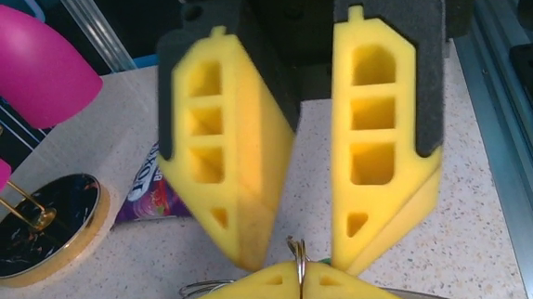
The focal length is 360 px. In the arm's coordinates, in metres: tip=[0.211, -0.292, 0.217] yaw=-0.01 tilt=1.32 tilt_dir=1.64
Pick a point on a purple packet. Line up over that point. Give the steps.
Purple packet: pixel (153, 193)
Where the gripper would land: below the image
Offset right in the image ≈ -0.224 m
Offset up in the image ≈ 0.223 m
Image right, in the arm's axes = (cos(yaw), sin(yaw)) = (cos(-0.01), sin(-0.01)) = (1.000, -0.010)
Image up, in the arm's axes = (-sin(yaw), cos(yaw)) = (0.010, 1.000)
Move = offset right · image right + offset up · image up = -0.224 · (1.000, -0.010) + 0.223 · (0.010, 1.000) = (-0.222, 0.225) m
Target = tip + move = (0.211, -0.292) + (-0.222, 0.225) = (-0.011, -0.067) m
Distance to move = √((-0.222)² + 0.225²) = 0.316 m
Already lined up (within 0.02 m)? 0.316 ≥ 0.02, so no
